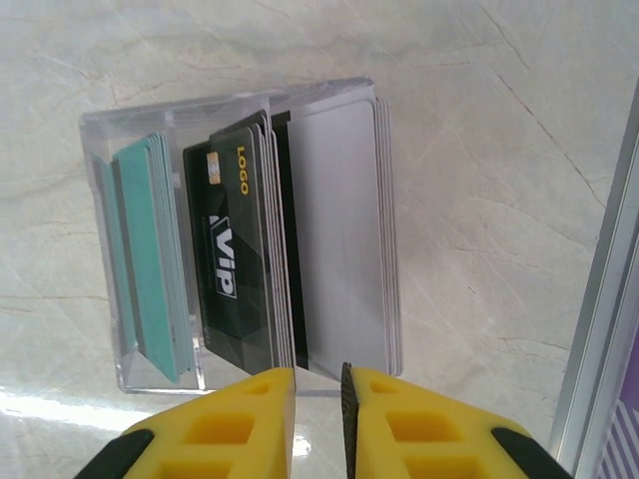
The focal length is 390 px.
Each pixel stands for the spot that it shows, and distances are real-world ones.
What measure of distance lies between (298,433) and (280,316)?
104 mm

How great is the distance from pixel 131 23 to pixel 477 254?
192mm

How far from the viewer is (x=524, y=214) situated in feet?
0.612

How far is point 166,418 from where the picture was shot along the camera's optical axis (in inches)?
2.64

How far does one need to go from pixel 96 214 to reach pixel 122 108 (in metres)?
0.051

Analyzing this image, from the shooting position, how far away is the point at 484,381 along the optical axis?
0.646 ft

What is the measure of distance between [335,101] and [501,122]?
0.342ft

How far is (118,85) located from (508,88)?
17.8 cm

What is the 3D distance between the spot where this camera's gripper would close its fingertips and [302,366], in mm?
46

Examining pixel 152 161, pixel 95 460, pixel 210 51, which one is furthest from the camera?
pixel 210 51

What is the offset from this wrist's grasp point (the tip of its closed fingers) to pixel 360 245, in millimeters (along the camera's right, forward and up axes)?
(13, 28, 33)

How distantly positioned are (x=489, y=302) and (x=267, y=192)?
5.14 inches

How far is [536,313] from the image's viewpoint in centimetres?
19.3

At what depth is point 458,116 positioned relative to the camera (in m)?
0.180

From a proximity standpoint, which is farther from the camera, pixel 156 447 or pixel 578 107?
pixel 578 107

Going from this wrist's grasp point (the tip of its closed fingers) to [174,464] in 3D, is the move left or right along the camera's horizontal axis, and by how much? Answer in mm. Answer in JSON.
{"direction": "left", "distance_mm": 22}

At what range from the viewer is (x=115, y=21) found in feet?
0.568

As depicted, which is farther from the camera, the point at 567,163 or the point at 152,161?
the point at 567,163

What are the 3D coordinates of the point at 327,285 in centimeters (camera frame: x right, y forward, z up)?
(0.4, 12.6, -1.4)

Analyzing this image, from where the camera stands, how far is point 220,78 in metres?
0.177

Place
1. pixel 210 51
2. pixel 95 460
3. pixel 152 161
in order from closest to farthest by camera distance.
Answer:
1. pixel 95 460
2. pixel 152 161
3. pixel 210 51

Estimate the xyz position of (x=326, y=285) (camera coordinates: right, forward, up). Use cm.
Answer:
(0.4, 12.6, -1.4)

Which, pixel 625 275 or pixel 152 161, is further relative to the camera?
pixel 625 275

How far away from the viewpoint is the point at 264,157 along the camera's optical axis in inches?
4.82

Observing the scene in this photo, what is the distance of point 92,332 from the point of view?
191 mm

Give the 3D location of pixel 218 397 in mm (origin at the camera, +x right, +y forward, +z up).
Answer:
(-18, 74, -30)

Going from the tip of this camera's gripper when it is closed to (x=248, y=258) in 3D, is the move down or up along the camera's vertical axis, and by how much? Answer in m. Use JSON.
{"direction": "up", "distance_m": 0.029}
